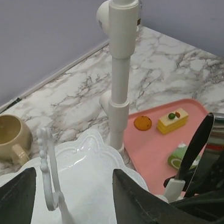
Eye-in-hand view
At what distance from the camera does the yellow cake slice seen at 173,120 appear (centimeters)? Roughly 52.9 centimeters
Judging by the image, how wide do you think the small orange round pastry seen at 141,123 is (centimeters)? Roughly 4.2 centimeters
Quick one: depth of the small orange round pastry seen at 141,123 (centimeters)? Roughly 57.0 centimeters
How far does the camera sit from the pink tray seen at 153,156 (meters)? Roughly 0.520 meters
